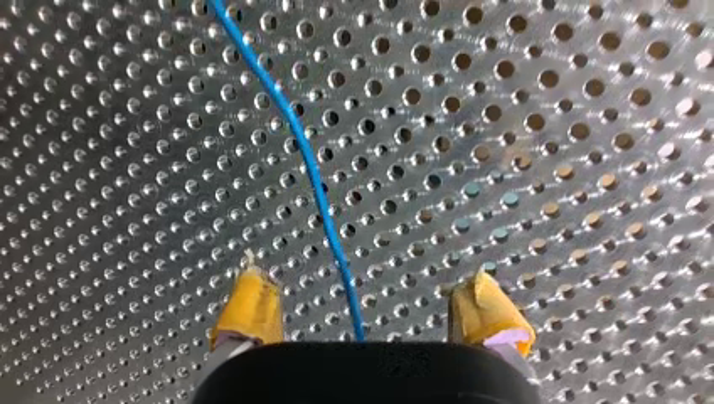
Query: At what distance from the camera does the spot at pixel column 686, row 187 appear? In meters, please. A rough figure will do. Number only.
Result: 0.23
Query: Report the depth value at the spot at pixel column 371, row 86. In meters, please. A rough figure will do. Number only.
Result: 0.26
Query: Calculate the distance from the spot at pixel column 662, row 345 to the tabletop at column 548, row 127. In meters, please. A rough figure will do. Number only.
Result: 0.13
